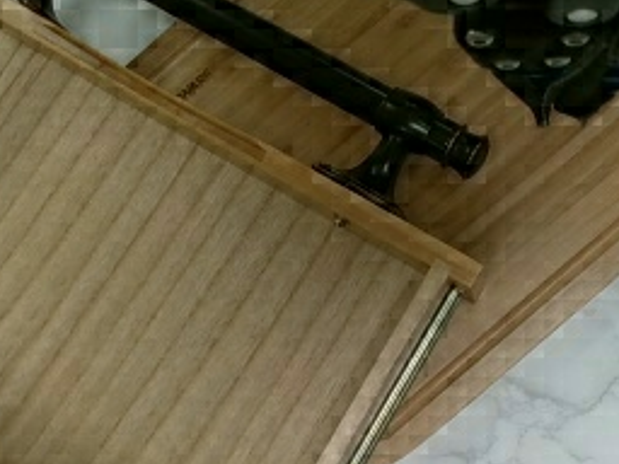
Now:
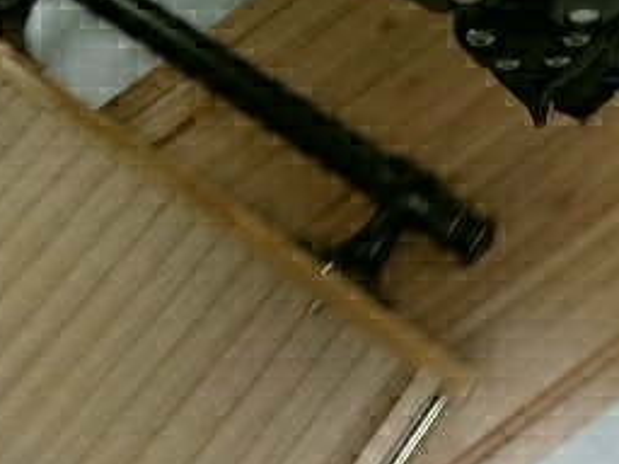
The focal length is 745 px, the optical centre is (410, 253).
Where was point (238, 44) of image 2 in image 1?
[241, 0]
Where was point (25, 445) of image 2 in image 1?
[101, 366]
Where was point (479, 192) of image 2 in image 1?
[475, 114]
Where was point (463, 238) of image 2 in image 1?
[460, 154]
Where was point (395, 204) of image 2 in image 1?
[396, 132]
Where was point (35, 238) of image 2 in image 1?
[84, 187]
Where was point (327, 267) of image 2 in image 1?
[346, 191]
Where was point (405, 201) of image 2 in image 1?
[405, 129]
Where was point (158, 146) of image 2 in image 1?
[182, 97]
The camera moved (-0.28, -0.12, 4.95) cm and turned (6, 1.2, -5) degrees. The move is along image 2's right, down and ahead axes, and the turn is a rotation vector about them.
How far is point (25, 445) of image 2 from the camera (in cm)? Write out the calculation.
Same point in image 1: (101, 366)
Lens distortion: small
With the camera's turn undone = (101, 366) rotated by (-6, -1.2, 5) degrees = (64, 420)
Parallax in x = 64 − 25 = 39 px
Pixels from centre = 64 − 410 = -346 px
Depth = (focal length × move right − pixels from centre × move ahead) ÷ parallax = (745 × (-0.28) − (-346) × 4.95) ÷ 39 = (-208.6 − (-1712.7)) ÷ 39 = 1504.1 ÷ 39 = 38.6 cm
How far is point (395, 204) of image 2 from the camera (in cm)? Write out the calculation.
Same point in image 1: (396, 132)
Lens distortion: small
With the camera's turn undone = (396, 132) rotated by (-6, -1.2, 5) degrees = (388, 209)
Parallax in x = 388 − 395 = -7 px, too small to triangulate
Depth ≈ 33.4 cm
